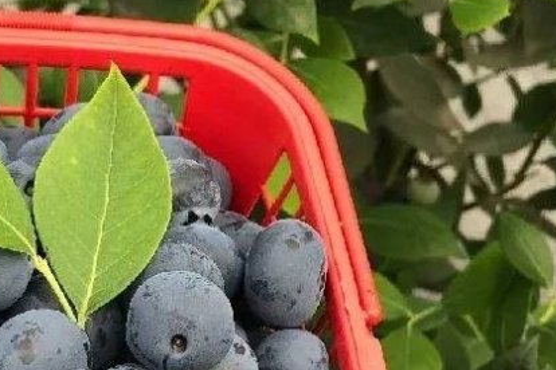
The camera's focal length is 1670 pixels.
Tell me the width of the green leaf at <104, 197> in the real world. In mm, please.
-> 19 millimetres
